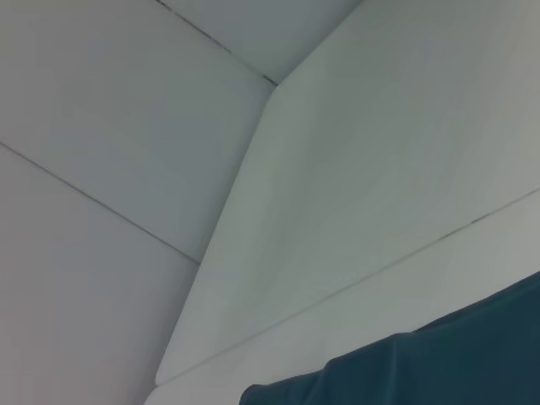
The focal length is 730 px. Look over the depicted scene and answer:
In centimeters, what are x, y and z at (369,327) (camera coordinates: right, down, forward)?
(7.8, 9.8, 58.3)

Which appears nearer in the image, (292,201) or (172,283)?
(292,201)

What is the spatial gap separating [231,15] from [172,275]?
1.540 ft

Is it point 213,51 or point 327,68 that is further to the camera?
point 213,51

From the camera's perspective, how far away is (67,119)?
1123mm

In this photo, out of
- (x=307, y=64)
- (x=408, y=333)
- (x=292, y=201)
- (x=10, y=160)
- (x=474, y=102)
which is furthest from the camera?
(x=307, y=64)

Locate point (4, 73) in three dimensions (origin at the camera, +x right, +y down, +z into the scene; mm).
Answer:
(-399, -195, 1090)

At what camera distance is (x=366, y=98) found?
0.893 metres

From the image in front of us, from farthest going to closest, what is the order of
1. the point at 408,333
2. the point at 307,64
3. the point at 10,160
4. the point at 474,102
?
the point at 307,64
the point at 10,160
the point at 474,102
the point at 408,333

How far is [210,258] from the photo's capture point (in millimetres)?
1117

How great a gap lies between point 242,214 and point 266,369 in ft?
1.344

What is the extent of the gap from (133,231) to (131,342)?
0.169 m

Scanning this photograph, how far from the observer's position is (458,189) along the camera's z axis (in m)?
0.578

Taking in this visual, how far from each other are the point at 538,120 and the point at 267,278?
397mm

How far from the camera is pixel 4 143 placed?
1057 millimetres

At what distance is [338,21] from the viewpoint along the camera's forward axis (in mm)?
1219

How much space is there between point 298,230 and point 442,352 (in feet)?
1.252

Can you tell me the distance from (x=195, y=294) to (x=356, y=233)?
0.440m

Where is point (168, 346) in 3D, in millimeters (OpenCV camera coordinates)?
(-145, 205, 1050)

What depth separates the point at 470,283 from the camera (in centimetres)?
49.7

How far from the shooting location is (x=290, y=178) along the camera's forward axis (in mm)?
981

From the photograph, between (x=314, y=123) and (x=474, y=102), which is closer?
(x=474, y=102)

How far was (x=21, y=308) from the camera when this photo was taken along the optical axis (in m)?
0.996
